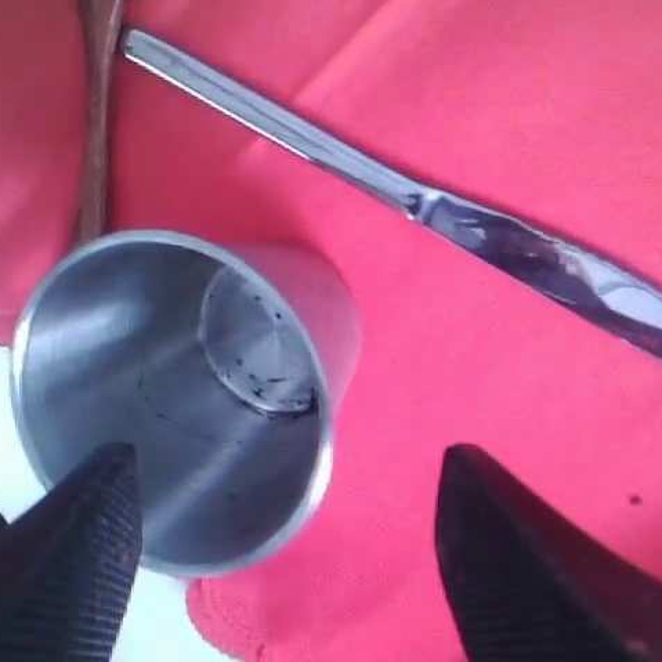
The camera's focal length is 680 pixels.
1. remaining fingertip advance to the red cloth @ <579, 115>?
87 mm
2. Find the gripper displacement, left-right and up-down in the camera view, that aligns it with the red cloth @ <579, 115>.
right by 78 mm, then up by 57 mm
